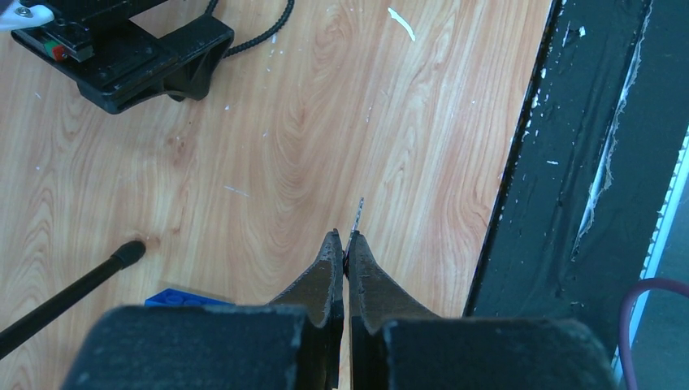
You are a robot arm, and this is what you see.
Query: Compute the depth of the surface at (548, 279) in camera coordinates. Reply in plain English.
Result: 283 millimeters, roughly.
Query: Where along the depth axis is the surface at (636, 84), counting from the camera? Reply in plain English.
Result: 271 millimeters, roughly.
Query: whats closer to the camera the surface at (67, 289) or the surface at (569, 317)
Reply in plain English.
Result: I'd say the surface at (67, 289).
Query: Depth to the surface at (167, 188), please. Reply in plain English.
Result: I'd estimate 306 millimeters.
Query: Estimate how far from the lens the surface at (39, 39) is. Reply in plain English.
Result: The camera is 171 millimeters from the surface at (39, 39).
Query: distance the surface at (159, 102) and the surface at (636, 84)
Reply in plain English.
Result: Around 390 millimeters, point to point.
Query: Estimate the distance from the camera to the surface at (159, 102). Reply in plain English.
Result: About 303 millimeters.
